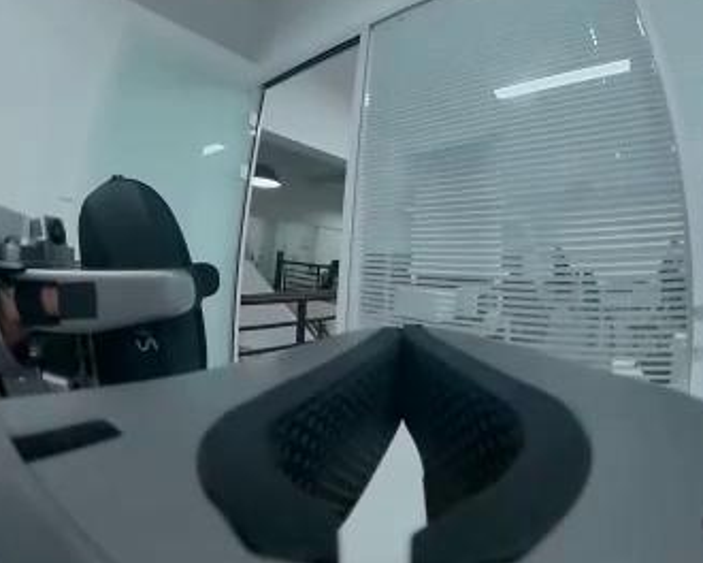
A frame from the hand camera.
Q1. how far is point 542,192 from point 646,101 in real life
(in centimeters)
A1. 38.5 centimetres

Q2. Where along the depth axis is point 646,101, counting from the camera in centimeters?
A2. 53.3 centimetres

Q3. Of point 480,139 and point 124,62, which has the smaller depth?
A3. Point 480,139

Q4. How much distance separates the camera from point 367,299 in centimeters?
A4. 118.8 centimetres

